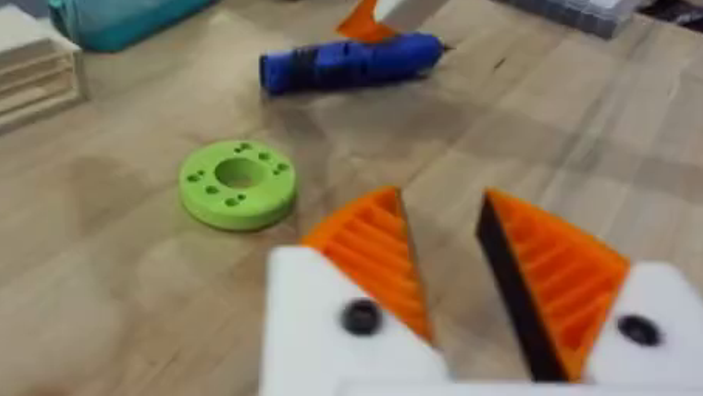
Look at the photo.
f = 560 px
1. Give me the range from the camera to the surface at (319, 3). Give it in inches.
29.1in
2. Given the surface at (41, 87) and the surface at (214, 197), return the one farther from the camera.
the surface at (41, 87)
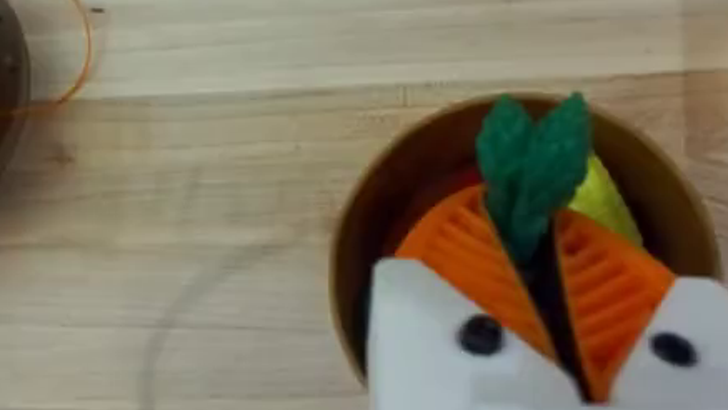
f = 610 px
3. Give me the range from the camera to the surface at (85, 174). Give it in inches.
14.5in
4. Given the surface at (650, 225) and the surface at (239, 309), return the one farther from the camera.
the surface at (239, 309)
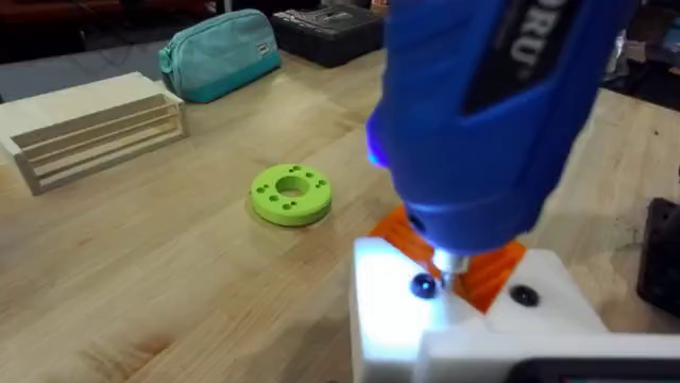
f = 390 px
5. Give me the range from the camera to the surface at (608, 223). Give it in inches.
18.2in
6. Given the surface at (370, 32) and the surface at (329, 231), return the one farther from the camera.
the surface at (370, 32)
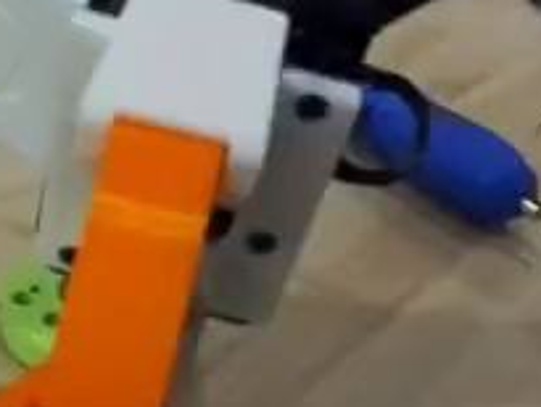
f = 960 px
7. Give me the range from the camera to the surface at (439, 355). Give it in inches.
18.0in
8. Given the surface at (25, 1) and the surface at (325, 220), return the one farther from the camera.
the surface at (325, 220)
